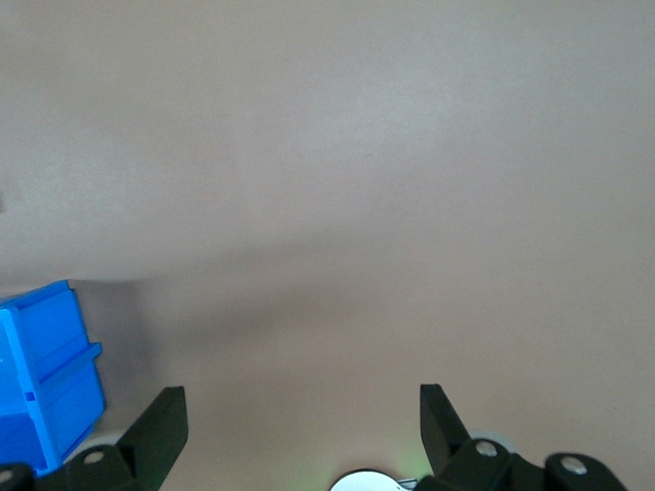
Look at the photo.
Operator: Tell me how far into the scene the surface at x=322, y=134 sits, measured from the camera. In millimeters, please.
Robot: 597 millimeters
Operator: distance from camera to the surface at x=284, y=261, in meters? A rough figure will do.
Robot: 0.64 meters
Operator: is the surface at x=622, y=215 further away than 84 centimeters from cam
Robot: No
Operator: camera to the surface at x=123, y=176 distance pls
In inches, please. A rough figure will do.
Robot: 24 inches
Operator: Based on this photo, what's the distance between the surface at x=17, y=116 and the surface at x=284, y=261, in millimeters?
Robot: 465 millimeters
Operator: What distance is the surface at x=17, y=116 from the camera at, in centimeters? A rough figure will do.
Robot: 60 centimeters
